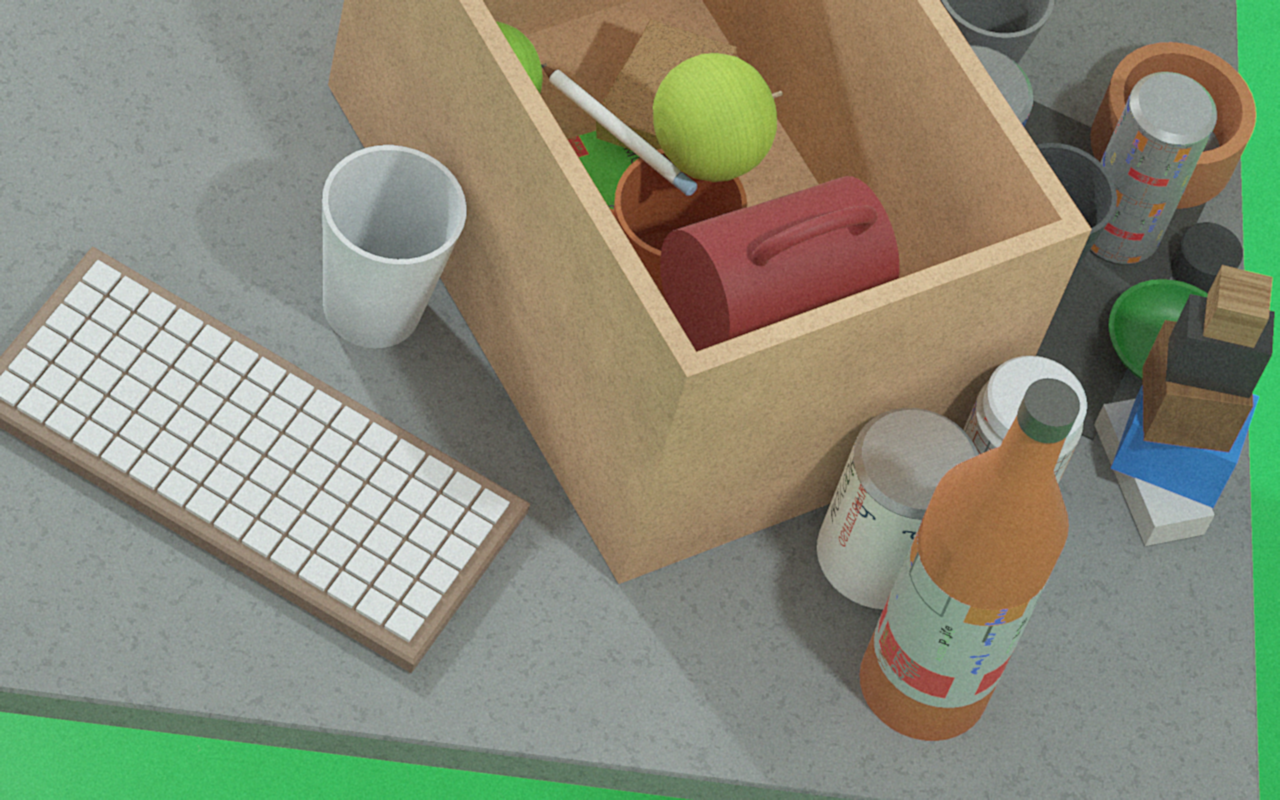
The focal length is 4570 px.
(1) Check whether the distance from the camera to the mug seen at (777, 260) is below 6 m.
Solution: yep
(2) Is the can seen at (886, 499) in excess of 1 m from the lens?
Solution: yep
(3) Work out how far the bottle seen at (972, 576) is from the mug seen at (777, 260). Measure in m. Leave out the unit.
Solution: 0.22
(4) In this picture, how far from the camera is the spot at pixel (964, 206), in m? Leave out the unit.
Solution: 2.64
(5) Give me the depth of the spot at pixel (45, 400). Measure in m. Leave out the unit.
Solution: 2.61
(6) From the can seen at (886, 499), how far is the cylinder seen at (1205, 254), in m? Leave out the unit.
Solution: 0.34
(7) Tell me the distance between the spot at pixel (626, 509) and the spot at pixel (45, 400). Measure in m. Leave out the unit.
Solution: 0.34
(8) What's the as-the-crow-flies distance from the spot at pixel (964, 206) to the spot at pixel (714, 252), in m? Leave out the unit.
Solution: 0.18
